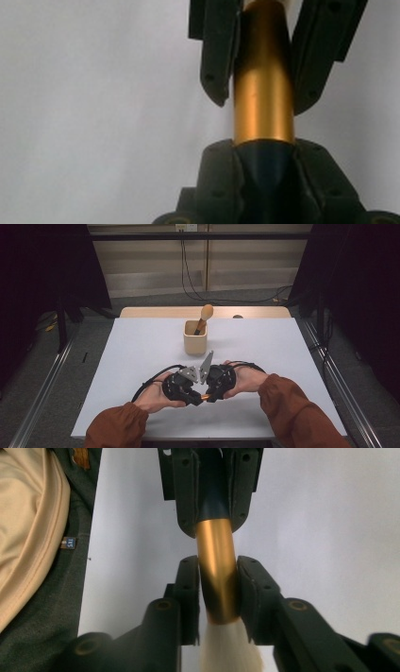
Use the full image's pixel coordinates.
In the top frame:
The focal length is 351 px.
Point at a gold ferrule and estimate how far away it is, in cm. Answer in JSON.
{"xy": [262, 74], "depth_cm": 8.7}
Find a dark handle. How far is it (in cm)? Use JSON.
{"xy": [266, 195], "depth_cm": 8.0}
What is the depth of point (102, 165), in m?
0.141
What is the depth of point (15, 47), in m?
0.150
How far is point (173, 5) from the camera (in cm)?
17.1
